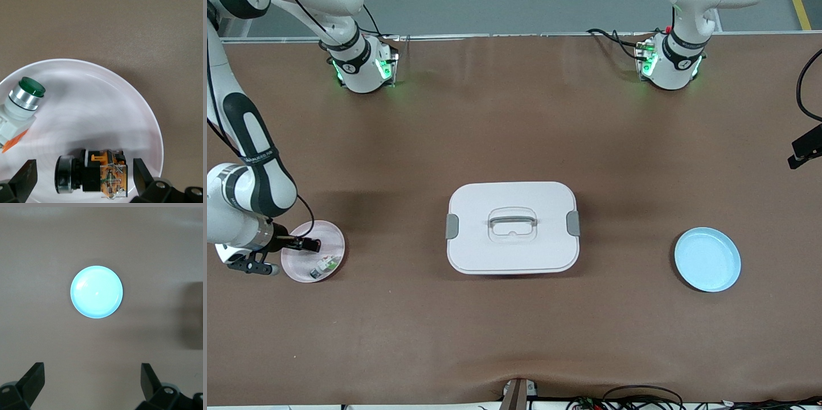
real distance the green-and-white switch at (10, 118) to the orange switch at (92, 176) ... 9 centimetres
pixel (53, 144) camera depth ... 17 centimetres
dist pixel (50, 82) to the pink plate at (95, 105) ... 5 centimetres
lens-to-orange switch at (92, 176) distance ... 15 centimetres
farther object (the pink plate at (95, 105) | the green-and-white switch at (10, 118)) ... the pink plate
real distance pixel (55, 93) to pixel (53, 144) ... 6 centimetres
